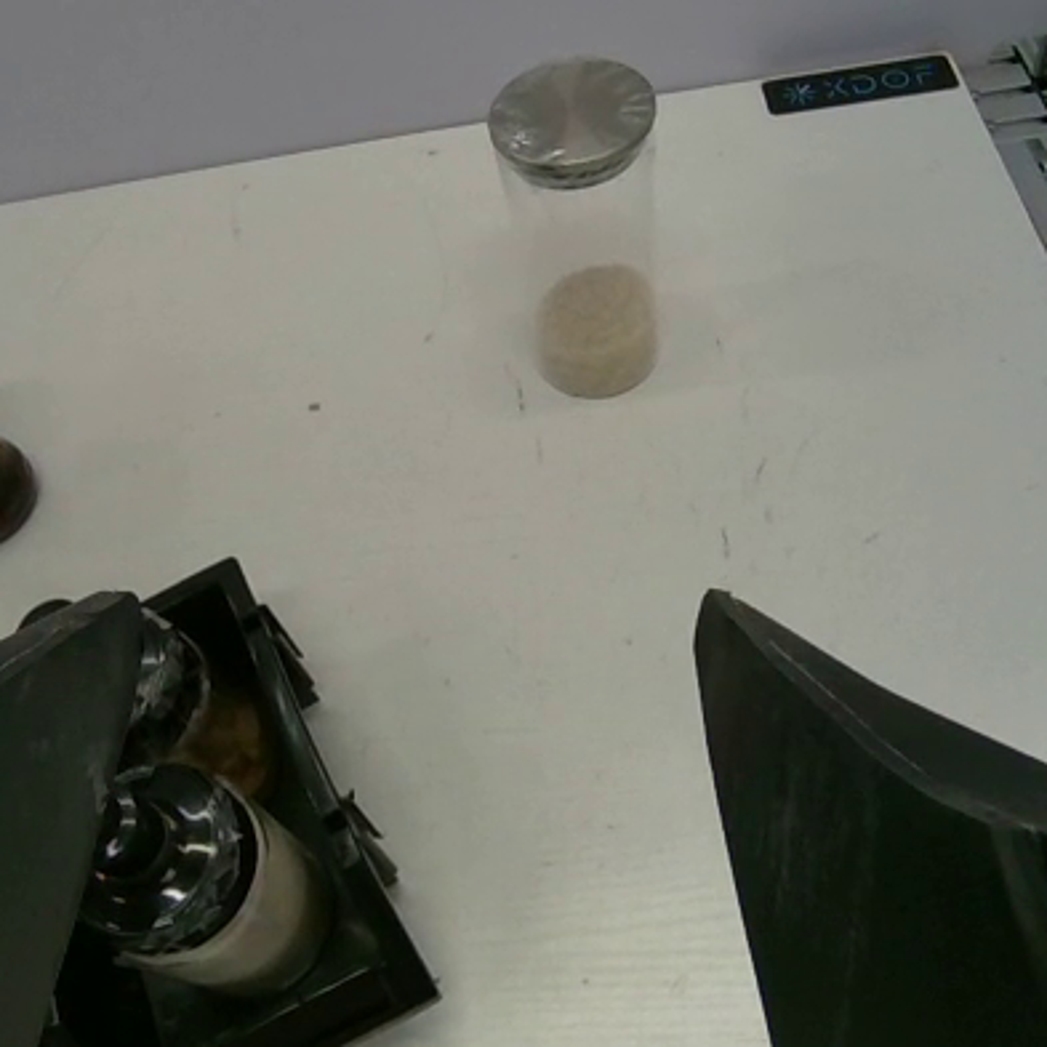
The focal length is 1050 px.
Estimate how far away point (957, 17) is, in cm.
62.1
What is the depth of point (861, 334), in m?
0.527
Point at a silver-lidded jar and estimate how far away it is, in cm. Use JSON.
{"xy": [574, 118], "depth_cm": 42.0}
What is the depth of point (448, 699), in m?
0.460
